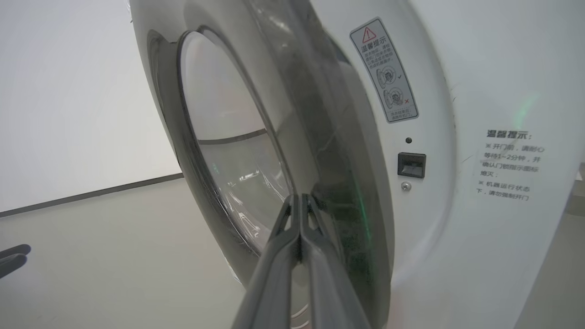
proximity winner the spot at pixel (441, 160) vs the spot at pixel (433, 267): the spot at pixel (441, 160)
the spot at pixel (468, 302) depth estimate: 0.19 m
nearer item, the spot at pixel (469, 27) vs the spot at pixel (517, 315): the spot at pixel (469, 27)
